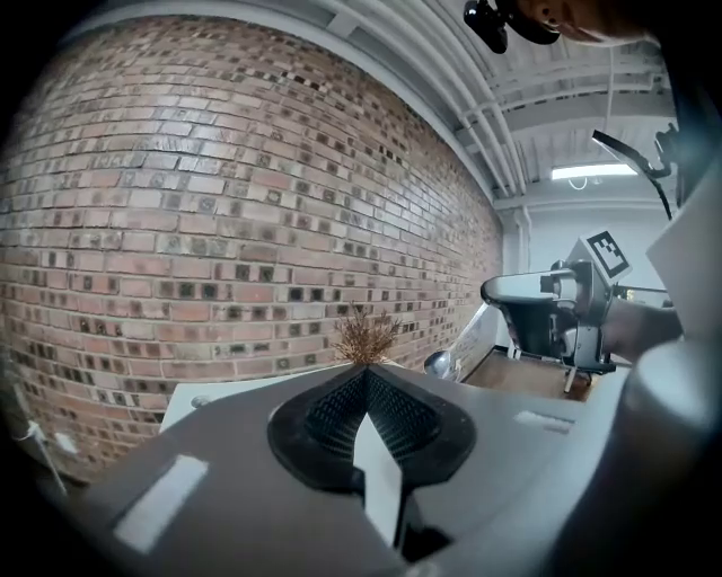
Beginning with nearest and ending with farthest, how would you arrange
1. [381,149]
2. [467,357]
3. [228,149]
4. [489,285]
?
[489,285], [228,149], [381,149], [467,357]

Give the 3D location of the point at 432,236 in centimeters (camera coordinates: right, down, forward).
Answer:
(43.8, -30.5, 100.8)

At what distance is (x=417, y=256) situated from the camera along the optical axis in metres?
0.920

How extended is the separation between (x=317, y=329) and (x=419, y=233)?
28.97 inches

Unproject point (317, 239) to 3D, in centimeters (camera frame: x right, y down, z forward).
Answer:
(-15.7, -15.6, 57.0)

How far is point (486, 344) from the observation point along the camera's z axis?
2.141m

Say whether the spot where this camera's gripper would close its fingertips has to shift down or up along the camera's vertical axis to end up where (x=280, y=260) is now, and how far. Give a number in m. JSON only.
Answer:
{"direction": "up", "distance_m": 0.127}

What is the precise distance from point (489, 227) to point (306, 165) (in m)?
2.355

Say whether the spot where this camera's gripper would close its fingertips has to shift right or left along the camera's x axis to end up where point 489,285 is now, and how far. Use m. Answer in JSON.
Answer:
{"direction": "right", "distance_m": 0.137}

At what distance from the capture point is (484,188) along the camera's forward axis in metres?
1.830

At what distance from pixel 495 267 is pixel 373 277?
96.17 inches

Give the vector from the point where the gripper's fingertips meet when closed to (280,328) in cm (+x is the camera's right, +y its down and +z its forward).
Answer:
(-27.6, 9.0, 40.2)

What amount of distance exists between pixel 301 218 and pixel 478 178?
230.7cm

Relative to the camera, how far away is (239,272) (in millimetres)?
430

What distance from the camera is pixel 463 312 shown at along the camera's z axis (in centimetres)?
139.8

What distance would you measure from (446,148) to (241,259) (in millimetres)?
1699

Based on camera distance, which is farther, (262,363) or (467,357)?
(467,357)

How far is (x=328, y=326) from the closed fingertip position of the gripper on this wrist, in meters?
0.535

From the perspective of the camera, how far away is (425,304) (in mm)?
1001

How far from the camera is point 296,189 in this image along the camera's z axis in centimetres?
50.6

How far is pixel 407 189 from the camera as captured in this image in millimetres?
842

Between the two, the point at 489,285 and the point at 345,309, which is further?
the point at 345,309

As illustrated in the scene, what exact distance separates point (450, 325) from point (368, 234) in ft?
3.361

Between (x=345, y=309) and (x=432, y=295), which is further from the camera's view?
(x=432, y=295)

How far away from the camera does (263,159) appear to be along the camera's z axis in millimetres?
426

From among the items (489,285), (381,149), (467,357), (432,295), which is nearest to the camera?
(489,285)

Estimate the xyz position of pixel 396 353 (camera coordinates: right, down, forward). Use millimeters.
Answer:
(179, 369, 864)
